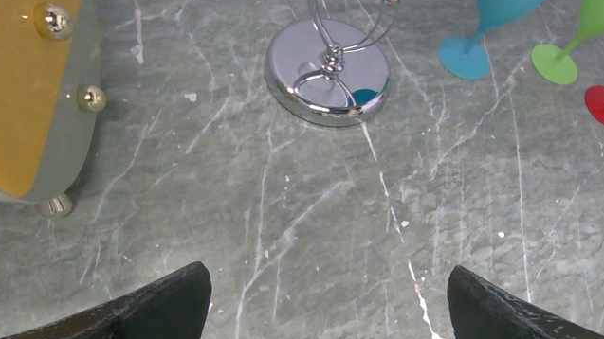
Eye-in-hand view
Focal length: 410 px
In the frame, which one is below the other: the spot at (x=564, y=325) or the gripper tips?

the spot at (x=564, y=325)

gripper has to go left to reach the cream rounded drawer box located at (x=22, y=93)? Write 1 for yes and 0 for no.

1

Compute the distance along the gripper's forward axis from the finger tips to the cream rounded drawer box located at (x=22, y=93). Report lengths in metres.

0.137

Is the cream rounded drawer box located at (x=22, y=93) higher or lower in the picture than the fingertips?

higher

